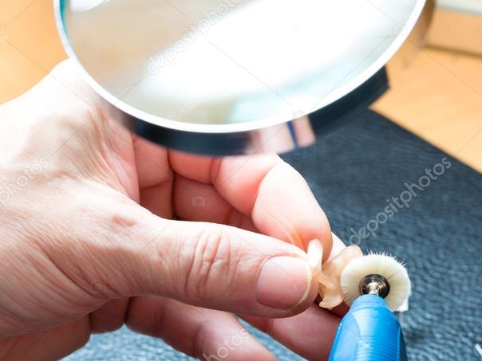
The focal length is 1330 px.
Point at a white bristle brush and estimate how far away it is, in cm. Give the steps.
Pixel: (377, 268)
Opposite edges: (342, 272), (410, 285)
Apparent size = √((410 − 342)² + (285 − 272)²) = 69 px
Physical size ≈ 2.1 cm
Distance = focal length × physical size / apparent size = 1330 × 2.1 / 69 = 40.5 cm
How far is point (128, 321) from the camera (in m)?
0.447
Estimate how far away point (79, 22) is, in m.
0.307
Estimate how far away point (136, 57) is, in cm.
30.6
